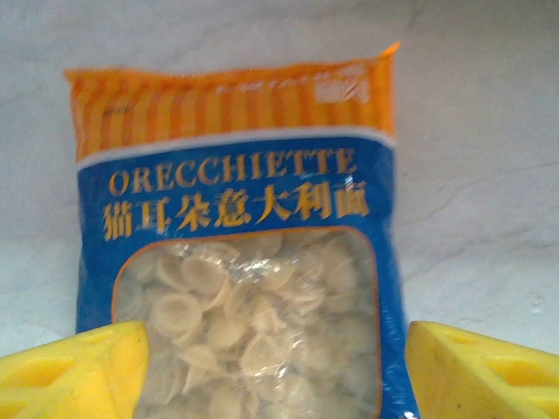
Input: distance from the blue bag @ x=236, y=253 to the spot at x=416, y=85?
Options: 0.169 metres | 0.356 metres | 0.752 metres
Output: 0.169 metres
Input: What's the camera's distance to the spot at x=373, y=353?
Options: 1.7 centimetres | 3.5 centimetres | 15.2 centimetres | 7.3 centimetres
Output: 15.2 centimetres
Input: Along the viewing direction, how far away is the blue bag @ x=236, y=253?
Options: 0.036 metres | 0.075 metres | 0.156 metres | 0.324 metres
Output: 0.156 metres
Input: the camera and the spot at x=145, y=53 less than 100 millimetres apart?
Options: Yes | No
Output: No
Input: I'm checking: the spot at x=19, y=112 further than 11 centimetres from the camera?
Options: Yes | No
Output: Yes
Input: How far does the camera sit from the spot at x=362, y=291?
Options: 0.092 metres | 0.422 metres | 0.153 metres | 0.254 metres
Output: 0.153 metres
